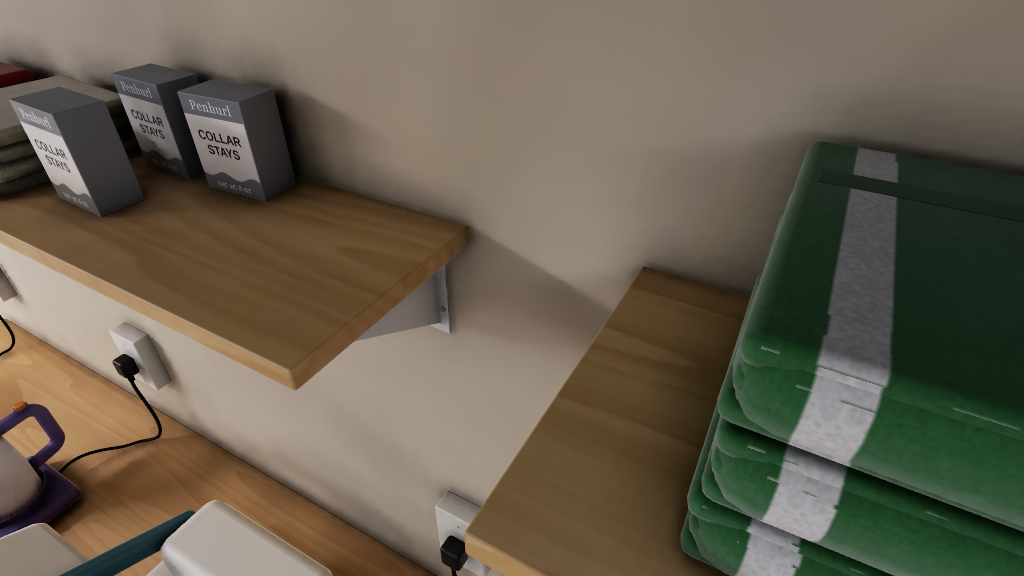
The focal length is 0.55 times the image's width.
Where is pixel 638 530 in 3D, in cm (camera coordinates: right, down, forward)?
(5.5, 10.6, 24.8)

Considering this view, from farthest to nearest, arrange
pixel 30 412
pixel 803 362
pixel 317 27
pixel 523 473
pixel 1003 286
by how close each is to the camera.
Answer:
1. pixel 30 412
2. pixel 317 27
3. pixel 523 473
4. pixel 1003 286
5. pixel 803 362

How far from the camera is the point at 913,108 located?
288 mm

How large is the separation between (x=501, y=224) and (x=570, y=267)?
0.066 metres

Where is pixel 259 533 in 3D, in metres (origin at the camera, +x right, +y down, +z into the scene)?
(-0.341, 0.332, 0.771)

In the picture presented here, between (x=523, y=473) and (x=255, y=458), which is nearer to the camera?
(x=523, y=473)

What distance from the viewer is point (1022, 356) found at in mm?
163

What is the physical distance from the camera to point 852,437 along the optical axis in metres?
0.162

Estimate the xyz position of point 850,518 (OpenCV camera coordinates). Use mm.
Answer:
(106, 72, 179)

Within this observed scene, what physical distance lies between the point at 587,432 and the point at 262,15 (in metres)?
0.429

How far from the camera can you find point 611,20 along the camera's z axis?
0.338 meters

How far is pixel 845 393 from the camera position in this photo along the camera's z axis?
16.1cm

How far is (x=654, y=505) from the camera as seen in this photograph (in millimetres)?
258

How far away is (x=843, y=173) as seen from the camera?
0.260m

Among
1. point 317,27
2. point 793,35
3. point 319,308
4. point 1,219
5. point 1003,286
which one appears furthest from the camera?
point 1,219

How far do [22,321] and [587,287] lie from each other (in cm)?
155.0

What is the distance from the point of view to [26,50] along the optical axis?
0.695m

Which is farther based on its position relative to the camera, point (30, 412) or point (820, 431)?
point (30, 412)

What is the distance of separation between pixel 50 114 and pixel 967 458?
58.3cm

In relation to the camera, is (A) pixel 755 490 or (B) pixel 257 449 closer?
(A) pixel 755 490

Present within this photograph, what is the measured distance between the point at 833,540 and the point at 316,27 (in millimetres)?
471

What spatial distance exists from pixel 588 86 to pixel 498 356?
0.278 m

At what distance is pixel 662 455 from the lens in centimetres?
28.0
